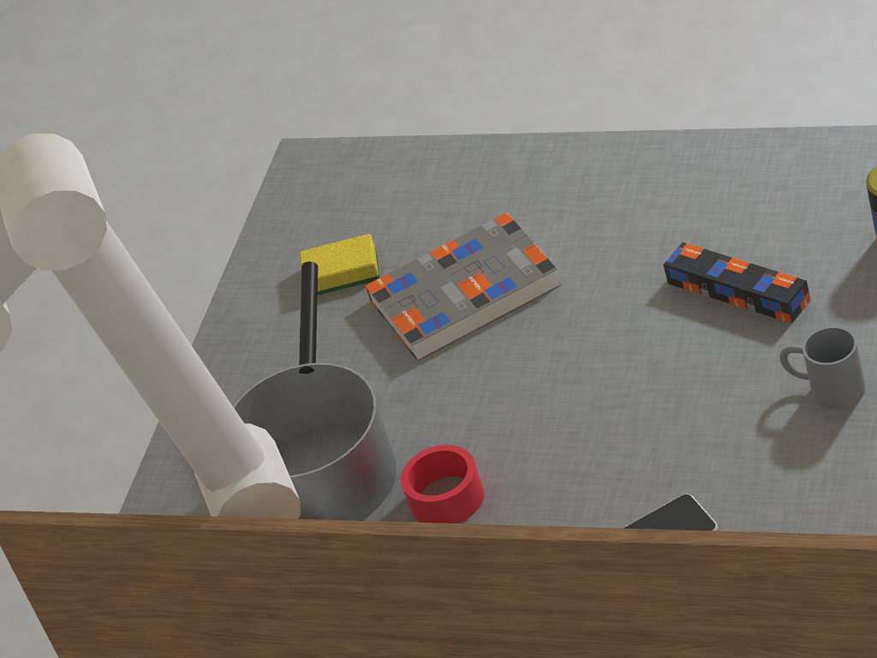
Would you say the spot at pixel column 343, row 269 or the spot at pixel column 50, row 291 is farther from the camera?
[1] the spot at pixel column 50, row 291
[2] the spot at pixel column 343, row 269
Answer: [1] the spot at pixel column 50, row 291
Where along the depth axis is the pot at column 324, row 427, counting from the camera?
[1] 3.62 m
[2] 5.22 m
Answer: [1] 3.62 m
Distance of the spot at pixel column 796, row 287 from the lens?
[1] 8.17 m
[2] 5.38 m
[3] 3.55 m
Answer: [3] 3.55 m
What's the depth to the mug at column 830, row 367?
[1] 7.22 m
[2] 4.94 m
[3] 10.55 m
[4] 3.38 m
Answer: [4] 3.38 m
